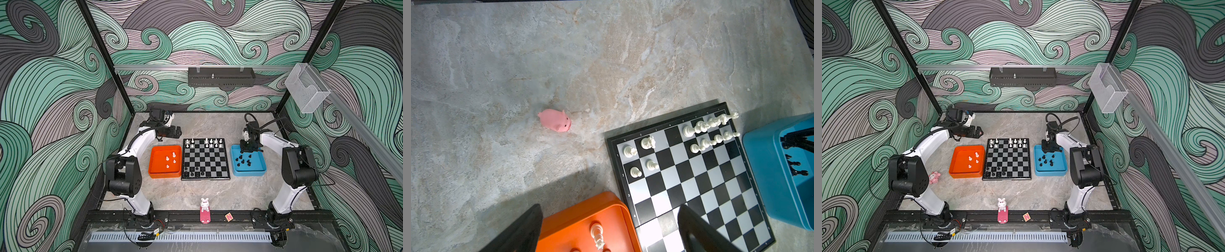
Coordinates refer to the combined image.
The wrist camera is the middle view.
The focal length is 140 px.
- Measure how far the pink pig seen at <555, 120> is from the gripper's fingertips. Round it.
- 16 cm
